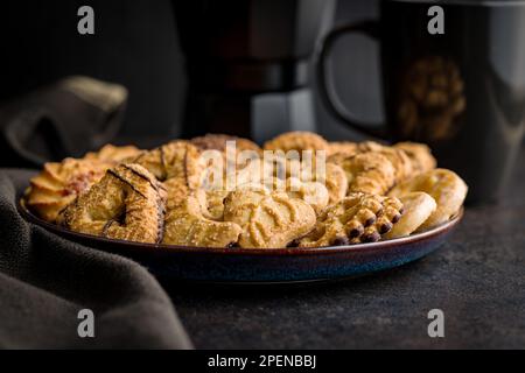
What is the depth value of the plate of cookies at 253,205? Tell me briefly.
The range from the camera to the plate of cookies at 253,205 is 0.600m.
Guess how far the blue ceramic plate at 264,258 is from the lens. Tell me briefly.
From the viewpoint of this photo, the blue ceramic plate at 264,258 is 0.577m away.
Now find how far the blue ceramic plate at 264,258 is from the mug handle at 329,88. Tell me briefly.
distance from the mug handle at 329,88 to the blue ceramic plate at 264,258 is roughly 0.271m
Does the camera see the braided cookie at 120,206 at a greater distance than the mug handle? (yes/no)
No.
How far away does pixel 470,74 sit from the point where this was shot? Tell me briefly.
The distance from the camera to pixel 470,74 is 0.750m.
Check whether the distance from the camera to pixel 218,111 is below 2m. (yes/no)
Yes.
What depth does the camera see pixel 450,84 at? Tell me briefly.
Pixel 450,84 appears at a camera distance of 0.755m.
